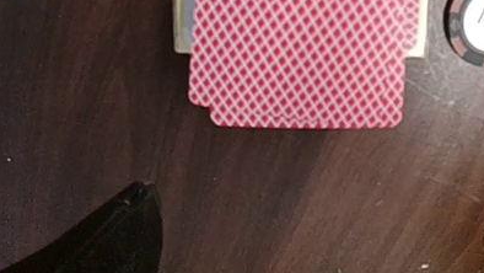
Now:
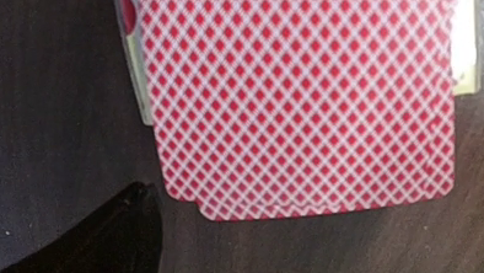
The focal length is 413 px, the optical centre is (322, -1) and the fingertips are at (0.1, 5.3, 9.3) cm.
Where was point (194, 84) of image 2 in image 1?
[222, 20]
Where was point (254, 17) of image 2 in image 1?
out of view
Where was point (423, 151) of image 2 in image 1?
[381, 85]
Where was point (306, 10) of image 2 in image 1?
out of view
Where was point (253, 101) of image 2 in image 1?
[261, 38]
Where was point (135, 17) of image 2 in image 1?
out of view
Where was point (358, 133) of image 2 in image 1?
[335, 71]
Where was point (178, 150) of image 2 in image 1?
[202, 67]
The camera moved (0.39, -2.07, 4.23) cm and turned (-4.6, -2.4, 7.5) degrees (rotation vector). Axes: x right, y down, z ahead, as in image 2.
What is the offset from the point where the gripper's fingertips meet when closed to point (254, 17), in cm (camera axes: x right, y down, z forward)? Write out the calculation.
Same point in image 1: out of view, so can't triangulate
Depth by eye ≈ 8.1 cm
Right of the camera = (x - centre x) · depth / focal length = (254 - 322) · 8.1 / 413 = -1.3 cm
Down from the camera = (y - centre y) · depth / focal length = (17 - (-1)) · 8.1 / 413 = 0.4 cm
From the fingertips = (right, down, depth) - fingertips = (-1.3, 0.4, 8.1) - (0.1, 5.3, 9.3) = (-1.4, -4.9, -1.2) cm
Between the fingers? no
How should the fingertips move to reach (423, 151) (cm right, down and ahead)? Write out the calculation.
Same point in image 1: (381, 85)
Lens distortion: large, but it has little effect on this depth
Without the rotation = (381, 85) rotated by (4.6, 2.4, -7.5) degrees = (406, 42)
Shift in y = 42 - 151 = -109 px
Pixels from centre = 42 - (-1) = 43 px
Depth = (focal length · move down - pixels from centre · move ahead) / shift = (413 · (-2.07) - 43 · 4.23) / (-109) = (-854.91 - 181.89) / (-109) = -1036.8 / (-109) = 9.5 cm
Right of the camera ≈ 2.5 cm
Down from the camera ≈ 3.7 cm
From the fingertips = (right, down, depth) - fingertips = (2.5, 3.7, 9.5) - (0.1, 5.3, 9.3) = (2.4, -1.6, 0.2) cm
Between the fingers? maybe
